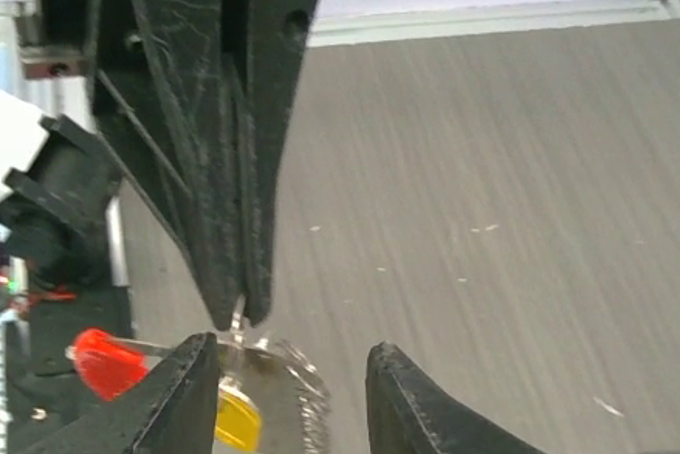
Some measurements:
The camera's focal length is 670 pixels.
How far must you still advance to be level with the yellow tag? Tell me briefly.
Answer:
0.014 meters in the pointing direction.
need to line the fingers up with the yellow tag, which way, left or right? Tell me briefly.
Answer:
Easy: left.
